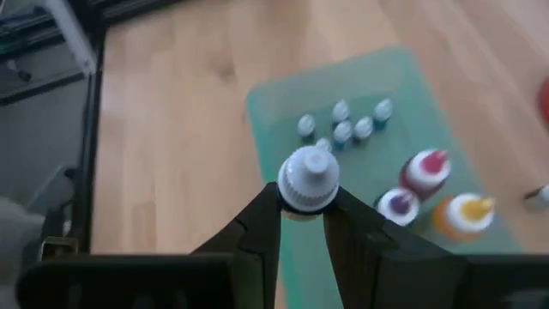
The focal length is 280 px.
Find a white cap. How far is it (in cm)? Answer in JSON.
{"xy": [308, 179], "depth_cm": 7.4}
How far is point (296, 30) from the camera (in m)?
0.435
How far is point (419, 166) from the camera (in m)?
0.219
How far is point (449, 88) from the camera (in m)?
0.346
